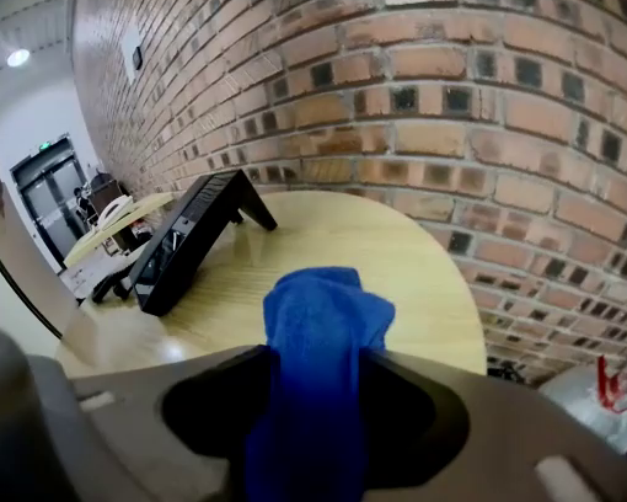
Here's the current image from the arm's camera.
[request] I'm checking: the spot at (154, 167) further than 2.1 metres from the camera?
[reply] no
